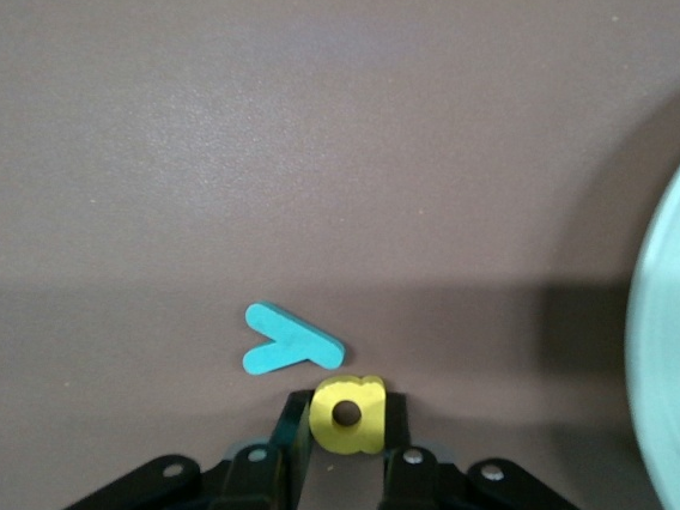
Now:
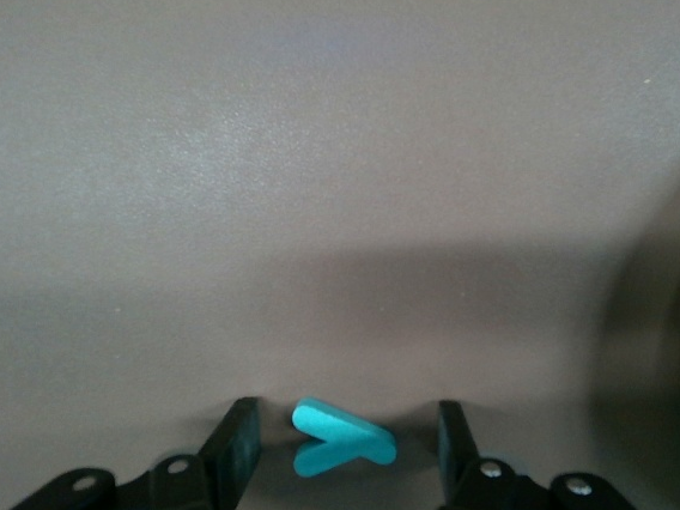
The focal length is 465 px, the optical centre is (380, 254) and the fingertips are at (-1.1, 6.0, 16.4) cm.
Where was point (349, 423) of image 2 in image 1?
[300, 326]
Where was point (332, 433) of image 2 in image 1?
[282, 334]
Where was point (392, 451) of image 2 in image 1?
[337, 358]
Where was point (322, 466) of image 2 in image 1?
[270, 365]
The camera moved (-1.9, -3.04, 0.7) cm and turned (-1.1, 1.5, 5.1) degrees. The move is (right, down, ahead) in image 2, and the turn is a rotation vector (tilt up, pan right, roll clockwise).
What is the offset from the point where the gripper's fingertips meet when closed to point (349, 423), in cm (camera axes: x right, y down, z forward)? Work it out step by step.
Same point in image 1: (300, 326)
Lens distortion: small
Corrected for the turn = (300, 326) rotated by (1.1, -1.5, -5.1) degrees = (294, 325)
Shift in y = 325 - 423 = -98 px
Pixels from centre = 325 - 254 = 71 px
Depth = (focal length · move down - pixels from centre · move ahead) / shift = (465 · (-3.04) - 71 · 0.7) / (-98) = (-1413.6 - 49.7) / (-98) = -1463.3 / (-98) = 14.9 cm
Right of the camera = (x - centre x) · depth / focal length = (349 - 380) · 14.9 / 465 = -1.0 cm
Down from the camera = (y - centre y) · depth / focal length = (423 - 254) · 14.9 / 465 = 5.4 cm
Offset = (right, down, depth) - fingertips = (-1.0, 5.4, 14.9) - (-1.1, 6.0, 16.4) = (0.1, -0.6, -1.5) cm
Is that point where the fingertips would close? yes
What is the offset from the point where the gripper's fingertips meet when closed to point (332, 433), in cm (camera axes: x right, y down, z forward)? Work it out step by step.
Same point in image 1: (282, 334)
Lens distortion: small
Corrected for the turn = (282, 334) rotated by (1.1, -1.5, -5.1) degrees = (277, 334)
Shift in y = 334 - 433 = -99 px
Pixels from centre = 334 - 254 = 80 px
Depth = (focal length · move down - pixels from centre · move ahead) / shift = (465 · (-3.04) - 80 · 0.7) / (-99) = (-1413.6 - 56) / (-99) = -1469.6 / (-99) = 14.8 cm
Right of the camera = (x - centre x) · depth / focal length = (332 - 380) · 14.8 / 465 = -1.5 cm
Down from the camera = (y - centre y) · depth / focal length = (433 - 254) · 14.8 / 465 = 5.7 cm
Offset = (right, down, depth) - fingertips = (-1.5, 5.7, 14.8) - (-1.1, 6.0, 16.4) = (-0.4, -0.3, -1.6) cm
Is that point where the fingertips would close? yes
